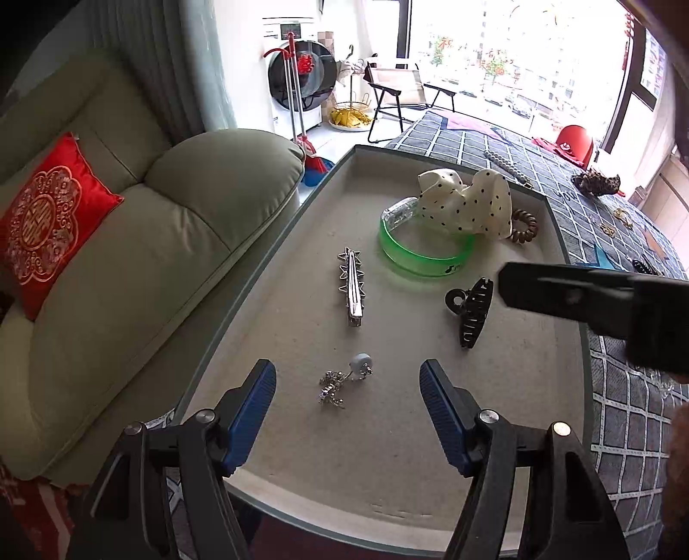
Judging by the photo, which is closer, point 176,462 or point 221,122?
point 176,462

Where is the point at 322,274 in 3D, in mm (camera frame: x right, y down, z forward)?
(-17, -14, 182)

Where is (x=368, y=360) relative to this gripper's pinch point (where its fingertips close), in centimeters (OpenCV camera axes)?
(1.1, 0.0, 0.6)

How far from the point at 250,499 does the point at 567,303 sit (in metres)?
0.148

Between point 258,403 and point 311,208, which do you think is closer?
point 258,403

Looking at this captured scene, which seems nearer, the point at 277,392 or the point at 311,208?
the point at 277,392

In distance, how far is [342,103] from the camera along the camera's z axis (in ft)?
5.467

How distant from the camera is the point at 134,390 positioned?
33.3 cm

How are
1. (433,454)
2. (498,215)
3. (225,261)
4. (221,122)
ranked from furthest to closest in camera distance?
(221,122), (225,261), (498,215), (433,454)

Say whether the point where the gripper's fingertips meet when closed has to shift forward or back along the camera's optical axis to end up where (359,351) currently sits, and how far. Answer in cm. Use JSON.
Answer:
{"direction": "forward", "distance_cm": 2.1}

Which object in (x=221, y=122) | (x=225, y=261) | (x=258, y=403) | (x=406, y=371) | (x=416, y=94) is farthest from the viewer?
(x=416, y=94)

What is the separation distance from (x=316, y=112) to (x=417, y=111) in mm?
741

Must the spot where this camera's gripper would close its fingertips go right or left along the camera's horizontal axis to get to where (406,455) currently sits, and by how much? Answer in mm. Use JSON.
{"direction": "right", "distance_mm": 31}

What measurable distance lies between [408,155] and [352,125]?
184.4 centimetres

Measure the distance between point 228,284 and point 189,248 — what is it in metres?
0.105

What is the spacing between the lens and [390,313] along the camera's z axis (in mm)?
166

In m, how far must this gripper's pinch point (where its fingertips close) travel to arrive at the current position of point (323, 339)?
0.029

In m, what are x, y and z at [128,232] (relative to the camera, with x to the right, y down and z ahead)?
(-0.398, -0.114, 0.352)

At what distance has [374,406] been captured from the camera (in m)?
0.133

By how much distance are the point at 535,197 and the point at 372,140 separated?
1555 millimetres

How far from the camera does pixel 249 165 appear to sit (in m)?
0.400

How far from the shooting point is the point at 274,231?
469mm

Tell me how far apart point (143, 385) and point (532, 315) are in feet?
1.784

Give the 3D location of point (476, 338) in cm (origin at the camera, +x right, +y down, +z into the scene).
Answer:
(7.9, 2.7, 14.7)

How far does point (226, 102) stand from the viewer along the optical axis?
58.8cm

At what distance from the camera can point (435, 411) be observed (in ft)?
0.298

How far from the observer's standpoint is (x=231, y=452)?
0.063 m
